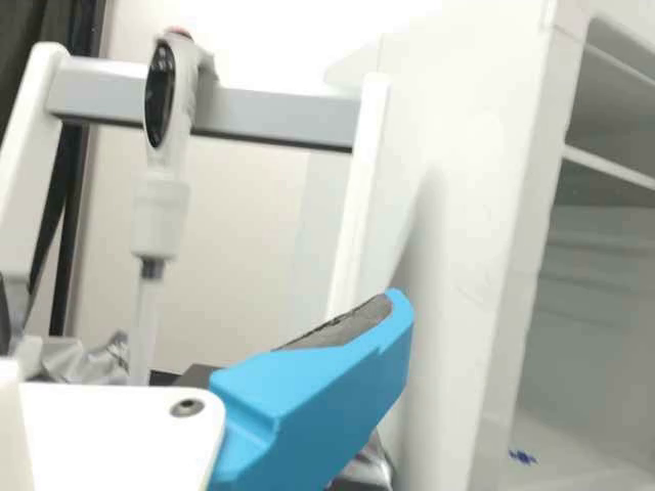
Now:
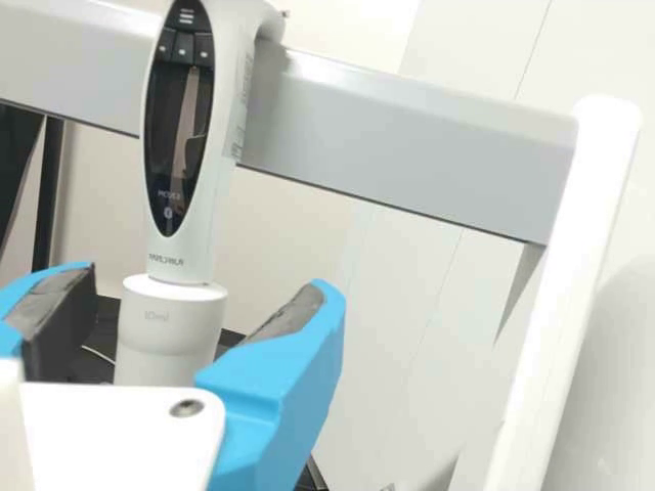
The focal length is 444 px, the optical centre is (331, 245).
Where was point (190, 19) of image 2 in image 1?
[164, 53]
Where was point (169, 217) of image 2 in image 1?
[158, 148]
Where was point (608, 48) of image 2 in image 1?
[411, 70]
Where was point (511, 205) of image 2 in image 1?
[334, 134]
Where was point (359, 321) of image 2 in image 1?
[309, 288]
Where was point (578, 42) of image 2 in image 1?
[400, 71]
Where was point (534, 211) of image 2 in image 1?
[346, 136]
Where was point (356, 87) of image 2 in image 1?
[252, 86]
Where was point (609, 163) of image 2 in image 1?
[377, 108]
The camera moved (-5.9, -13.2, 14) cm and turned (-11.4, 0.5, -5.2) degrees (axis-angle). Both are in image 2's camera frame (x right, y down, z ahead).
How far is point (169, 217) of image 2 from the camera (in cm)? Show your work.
Match in image 1: (158, 148)
Lens distortion: small
With the camera's turn undone = (158, 148) rotated by (11.4, -0.5, 5.2) degrees = (155, 32)
Disparity in y = 32 - 217 = -185 px
Pixels from centre = 32 - 245 = -213 px
Depth = (focal length * move down - pixels from centre * move ahead) / disparity = (444 * (-13.2) - (-213) * 14) / (-185) = (-5860.8 - (-2982)) / (-185) = -2878.8 / (-185) = 15.6 cm
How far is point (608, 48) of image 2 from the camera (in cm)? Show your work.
Match in image 1: (411, 70)
Lens distortion: small
With the camera's turn undone = (411, 70) rotated by (11.4, -0.5, 5.2) degrees = (437, -33)
Disparity in x = 437 - 608 = -171 px
Pixels from centre = 437 - 331 = 106 px
Depth = (focal length * move right - pixels from centre * move ahead) / disparity = (444 * (-5.9) - 106 * 14) / (-171) = (-2619.6 - 1484) / (-171) = -4103.6 / (-171) = 24.0 cm
